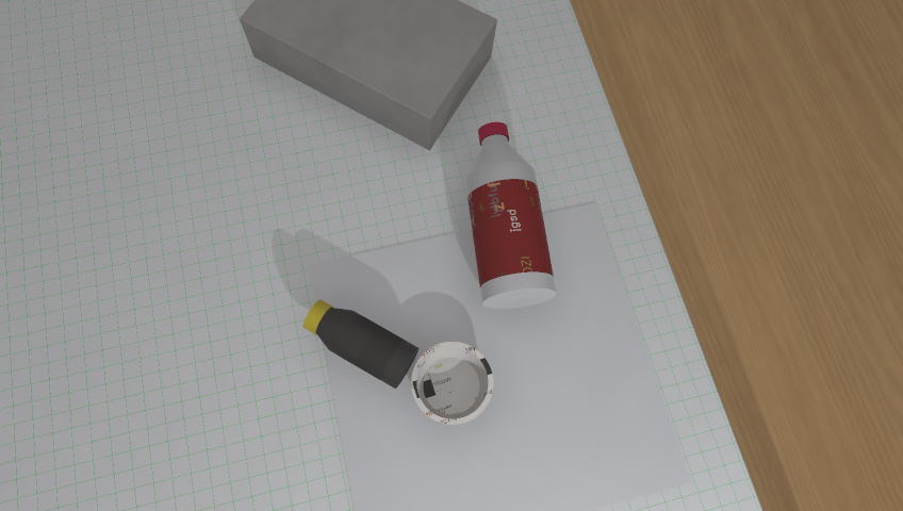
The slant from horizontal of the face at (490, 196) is 31 deg.
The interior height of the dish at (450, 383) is 0.9 inches.
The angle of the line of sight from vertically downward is 19 deg.
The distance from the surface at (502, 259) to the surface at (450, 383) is 5.0 inches.
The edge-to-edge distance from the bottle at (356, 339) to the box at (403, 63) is 7.6 inches.
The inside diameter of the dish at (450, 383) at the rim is 2.5 inches.
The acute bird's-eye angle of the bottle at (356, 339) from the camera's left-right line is 29 deg.
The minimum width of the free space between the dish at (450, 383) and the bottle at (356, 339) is 0.2 inches.
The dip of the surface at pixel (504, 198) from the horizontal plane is 9 deg.
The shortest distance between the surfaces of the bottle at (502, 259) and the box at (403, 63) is 1.6 inches.
